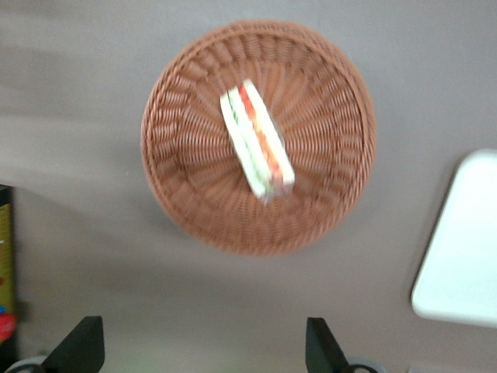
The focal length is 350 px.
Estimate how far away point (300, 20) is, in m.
0.43
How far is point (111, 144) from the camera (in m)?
0.49
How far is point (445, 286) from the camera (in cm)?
55.1
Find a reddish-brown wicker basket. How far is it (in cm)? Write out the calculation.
Position in the image: (312, 89)
Endpoints: (175, 221), (342, 54)
Apparent size = √((342 − 175)² + (221 − 54)²) = 236 px
Actual size ≈ 28.9 cm
Distance from the camera = focal length × actual size ÷ apparent size = 350 × 28.9 ÷ 236 = 42.9 cm
